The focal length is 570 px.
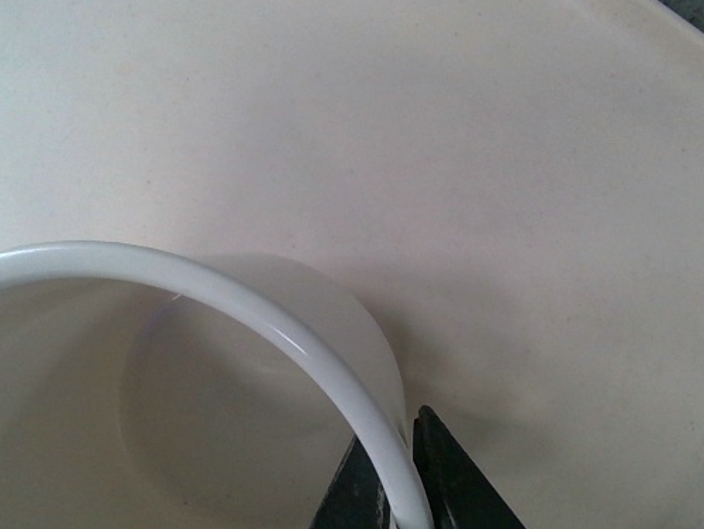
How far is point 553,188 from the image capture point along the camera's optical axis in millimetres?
166

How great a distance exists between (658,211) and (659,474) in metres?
0.077

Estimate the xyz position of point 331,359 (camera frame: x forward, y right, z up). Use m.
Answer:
(0.069, -0.003, -0.012)

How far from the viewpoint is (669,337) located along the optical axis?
0.529ft

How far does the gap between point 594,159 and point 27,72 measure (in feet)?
0.572

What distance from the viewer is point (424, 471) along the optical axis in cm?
7.9

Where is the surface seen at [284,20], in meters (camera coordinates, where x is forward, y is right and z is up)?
(0.174, -0.020, 0.073)

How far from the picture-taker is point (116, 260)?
0.069m

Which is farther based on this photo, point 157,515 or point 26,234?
point 26,234

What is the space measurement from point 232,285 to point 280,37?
0.127m

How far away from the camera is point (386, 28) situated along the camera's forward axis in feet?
0.564

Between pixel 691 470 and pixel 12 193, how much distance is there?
0.221m

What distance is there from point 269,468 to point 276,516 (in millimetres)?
14

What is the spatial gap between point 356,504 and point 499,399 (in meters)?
0.101

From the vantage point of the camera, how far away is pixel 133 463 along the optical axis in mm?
158

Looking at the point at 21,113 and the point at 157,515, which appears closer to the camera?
the point at 157,515

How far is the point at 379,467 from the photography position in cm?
7.1

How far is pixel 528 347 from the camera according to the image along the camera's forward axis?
0.163 metres

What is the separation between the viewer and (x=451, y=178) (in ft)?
0.551

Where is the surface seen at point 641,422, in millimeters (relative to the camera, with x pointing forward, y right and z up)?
(160, 84, -46)
